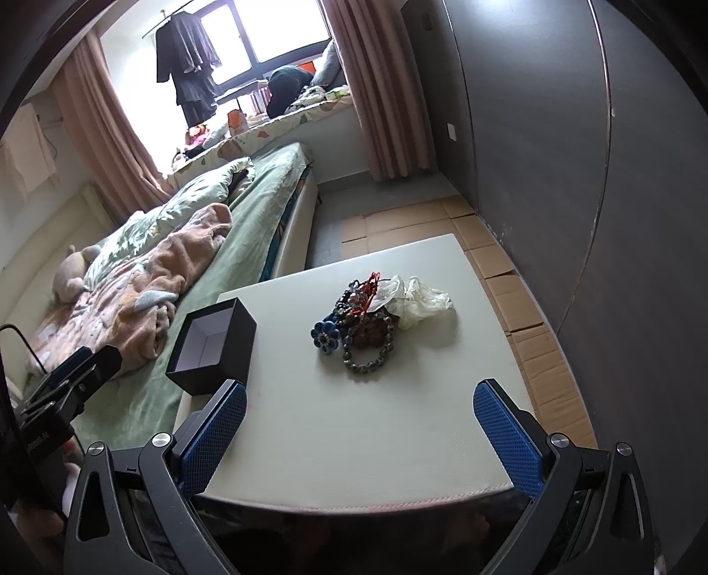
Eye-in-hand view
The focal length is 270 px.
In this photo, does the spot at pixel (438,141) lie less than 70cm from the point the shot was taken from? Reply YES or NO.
NO
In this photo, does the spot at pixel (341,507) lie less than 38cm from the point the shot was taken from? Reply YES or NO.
YES
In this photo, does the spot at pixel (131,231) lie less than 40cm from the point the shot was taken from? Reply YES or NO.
NO
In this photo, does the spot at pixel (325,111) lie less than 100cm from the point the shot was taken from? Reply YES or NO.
NO
